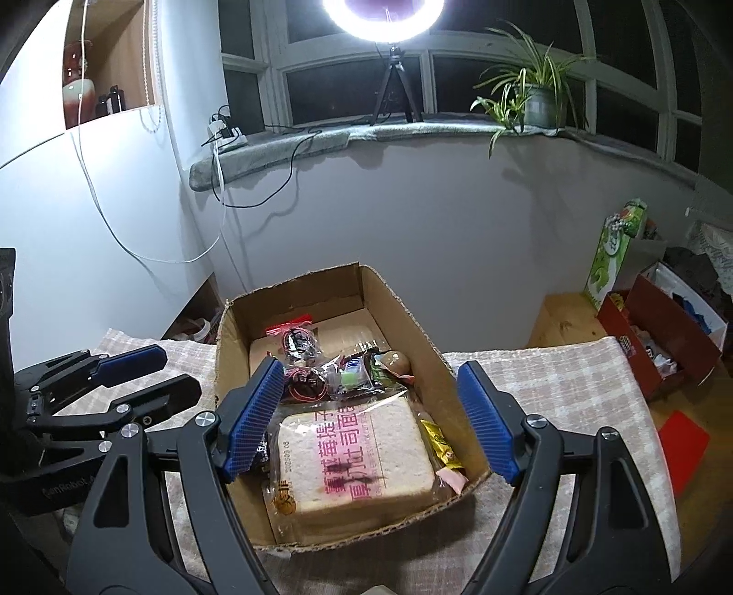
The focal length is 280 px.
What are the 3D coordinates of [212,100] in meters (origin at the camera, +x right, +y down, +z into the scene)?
(-0.486, -0.590, 0.632)

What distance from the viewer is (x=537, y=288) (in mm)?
685

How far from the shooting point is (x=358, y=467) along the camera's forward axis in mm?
157

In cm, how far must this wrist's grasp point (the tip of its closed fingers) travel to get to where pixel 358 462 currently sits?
8.3

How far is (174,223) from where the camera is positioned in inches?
22.87

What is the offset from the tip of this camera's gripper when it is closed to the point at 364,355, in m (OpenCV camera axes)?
(-0.004, 0.025, 0.130)

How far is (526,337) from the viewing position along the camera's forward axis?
0.794 m

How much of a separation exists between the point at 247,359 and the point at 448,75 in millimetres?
1338

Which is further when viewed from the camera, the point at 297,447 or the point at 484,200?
the point at 484,200

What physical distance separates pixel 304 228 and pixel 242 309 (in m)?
0.392

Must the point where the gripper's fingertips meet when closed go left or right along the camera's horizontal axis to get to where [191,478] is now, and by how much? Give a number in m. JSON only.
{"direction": "left", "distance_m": 0.044}

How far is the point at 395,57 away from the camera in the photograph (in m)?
0.472

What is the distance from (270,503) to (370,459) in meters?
0.094

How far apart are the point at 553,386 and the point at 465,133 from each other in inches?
19.40

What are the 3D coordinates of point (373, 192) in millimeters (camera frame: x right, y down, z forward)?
(10, -209, 588)

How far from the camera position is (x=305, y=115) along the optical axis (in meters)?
1.166

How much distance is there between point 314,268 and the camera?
71.4 centimetres

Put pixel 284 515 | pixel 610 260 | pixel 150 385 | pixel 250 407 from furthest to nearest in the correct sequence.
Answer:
1. pixel 610 260
2. pixel 150 385
3. pixel 284 515
4. pixel 250 407

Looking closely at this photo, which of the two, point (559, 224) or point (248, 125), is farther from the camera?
point (248, 125)

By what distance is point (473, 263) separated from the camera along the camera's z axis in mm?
661

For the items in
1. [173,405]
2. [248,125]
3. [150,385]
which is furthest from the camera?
[248,125]

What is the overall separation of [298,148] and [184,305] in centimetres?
49.0

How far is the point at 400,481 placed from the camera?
0.149 m

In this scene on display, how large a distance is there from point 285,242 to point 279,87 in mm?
939

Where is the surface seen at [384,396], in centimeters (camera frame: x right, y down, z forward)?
(1.2, 8.0, 20.1)

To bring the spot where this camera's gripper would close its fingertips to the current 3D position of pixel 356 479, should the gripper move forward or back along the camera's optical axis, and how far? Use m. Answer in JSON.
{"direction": "forward", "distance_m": 0.023}

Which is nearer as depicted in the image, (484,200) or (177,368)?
(177,368)
